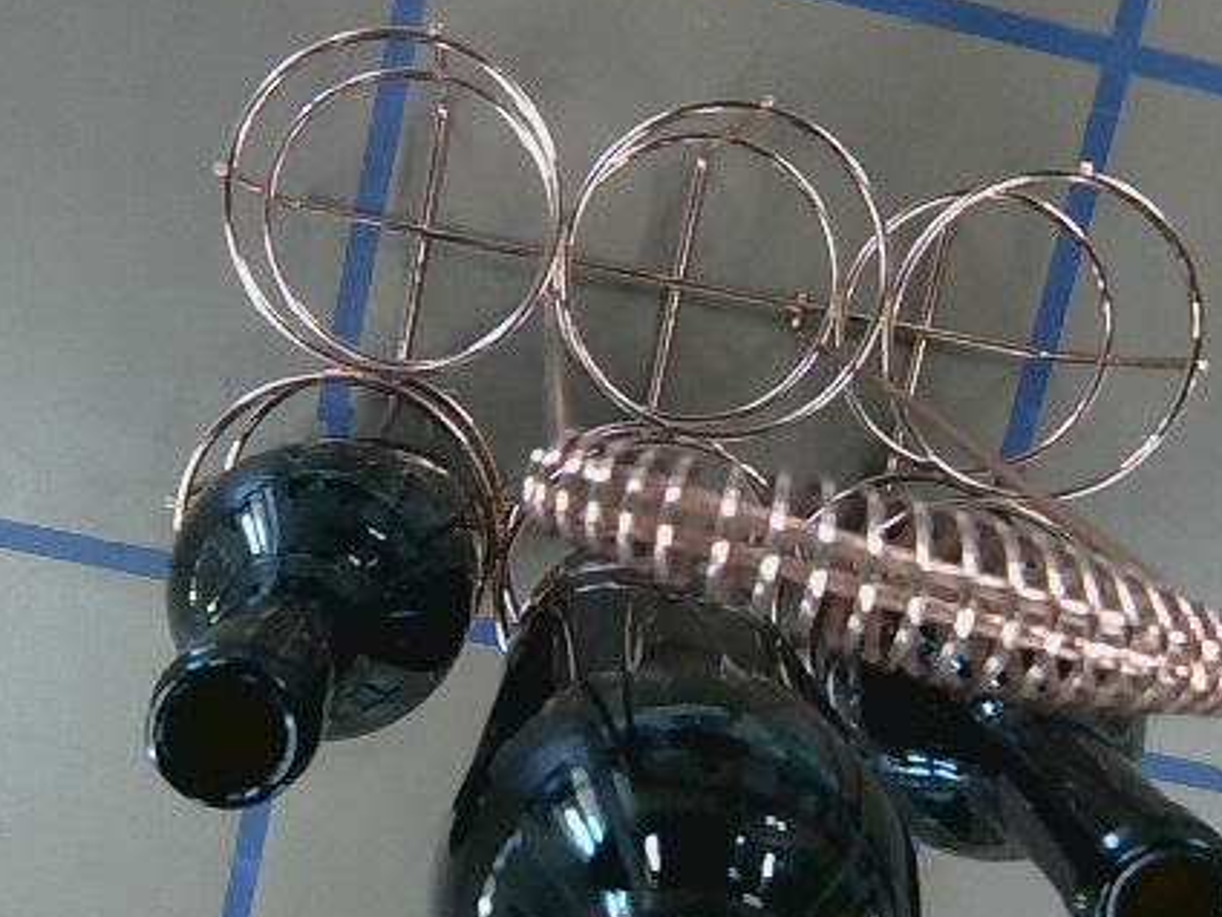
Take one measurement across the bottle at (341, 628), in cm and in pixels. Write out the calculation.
Physical size ≈ 7.0 cm
Opposite edges: (167, 604), (458, 645)
Apparent size = √((458 − 167)² + (645 − 604)²) = 294 px
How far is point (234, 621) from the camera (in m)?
0.234
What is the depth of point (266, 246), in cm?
44.5
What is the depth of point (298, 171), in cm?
44.5
